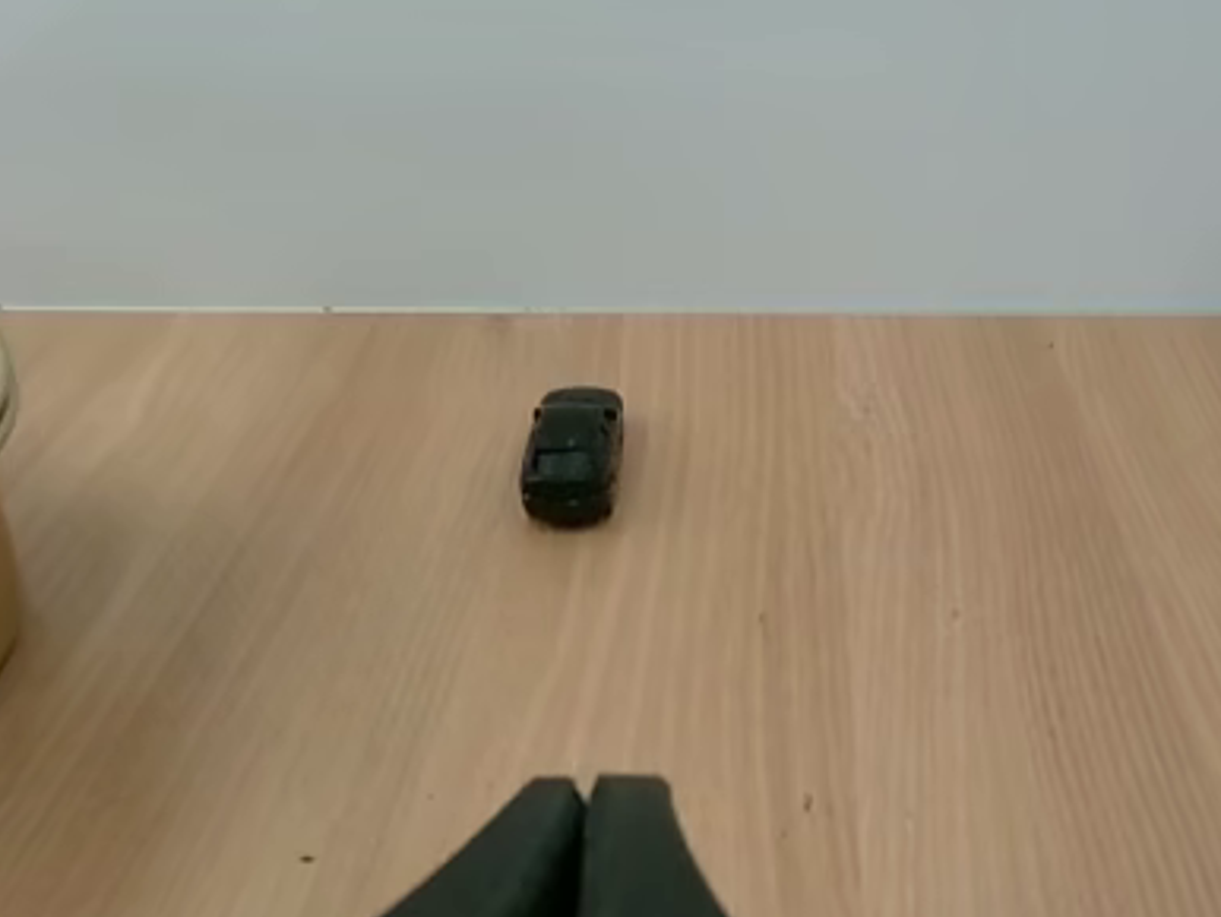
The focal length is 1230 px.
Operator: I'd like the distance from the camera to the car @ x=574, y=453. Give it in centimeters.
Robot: 36.9 cm
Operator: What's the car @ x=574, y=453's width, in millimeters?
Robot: 29 mm
